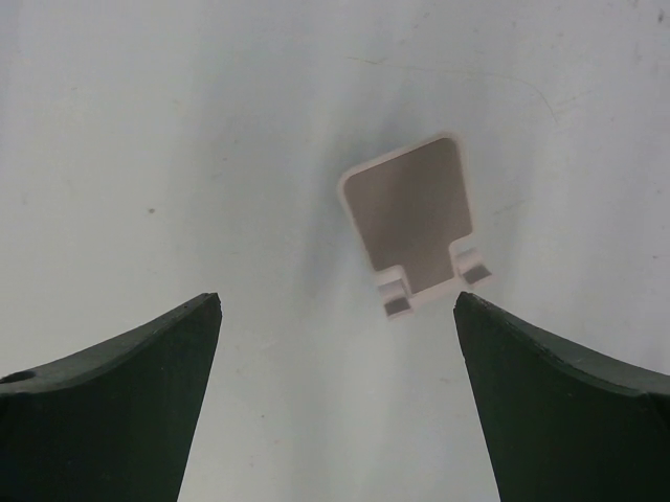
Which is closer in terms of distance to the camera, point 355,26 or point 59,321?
point 355,26

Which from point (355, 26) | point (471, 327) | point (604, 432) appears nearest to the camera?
point (604, 432)

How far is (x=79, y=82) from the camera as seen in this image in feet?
1.04

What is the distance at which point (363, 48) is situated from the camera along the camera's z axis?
0.31m

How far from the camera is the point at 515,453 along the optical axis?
0.10m

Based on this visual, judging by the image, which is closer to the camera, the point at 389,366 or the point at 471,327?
the point at 471,327

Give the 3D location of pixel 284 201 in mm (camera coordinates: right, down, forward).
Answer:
(-43, -41, 315)

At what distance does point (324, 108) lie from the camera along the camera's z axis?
0.31 meters

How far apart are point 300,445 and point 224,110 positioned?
0.887ft

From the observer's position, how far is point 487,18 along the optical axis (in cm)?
30.2

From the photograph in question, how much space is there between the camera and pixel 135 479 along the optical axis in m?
0.09

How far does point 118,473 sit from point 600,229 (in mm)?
337

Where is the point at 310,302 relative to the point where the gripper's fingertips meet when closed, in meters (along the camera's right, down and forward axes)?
(-0.022, 0.021, 0.170)

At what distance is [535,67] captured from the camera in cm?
30.2

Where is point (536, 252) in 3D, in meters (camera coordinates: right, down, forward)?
(0.150, -0.001, 0.310)

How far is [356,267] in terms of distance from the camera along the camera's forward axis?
31.6cm

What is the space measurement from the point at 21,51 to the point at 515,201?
0.40 metres

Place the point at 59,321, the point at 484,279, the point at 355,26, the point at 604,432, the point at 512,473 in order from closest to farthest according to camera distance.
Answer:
the point at 604,432, the point at 512,473, the point at 484,279, the point at 355,26, the point at 59,321

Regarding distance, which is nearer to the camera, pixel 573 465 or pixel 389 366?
pixel 573 465

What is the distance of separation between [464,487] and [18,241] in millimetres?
408

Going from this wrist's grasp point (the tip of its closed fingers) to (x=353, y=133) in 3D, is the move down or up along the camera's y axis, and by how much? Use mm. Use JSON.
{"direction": "up", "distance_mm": 109}

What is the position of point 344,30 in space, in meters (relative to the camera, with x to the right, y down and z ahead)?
(0.004, -0.168, 0.306)

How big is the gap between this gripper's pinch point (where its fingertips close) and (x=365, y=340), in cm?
17.8

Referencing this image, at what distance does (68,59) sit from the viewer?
1.034ft

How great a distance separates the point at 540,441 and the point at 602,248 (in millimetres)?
275

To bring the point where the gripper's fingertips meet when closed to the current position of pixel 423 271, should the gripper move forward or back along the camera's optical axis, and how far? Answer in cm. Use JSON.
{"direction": "forward", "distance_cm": 8.9}

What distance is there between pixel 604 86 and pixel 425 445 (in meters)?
0.31
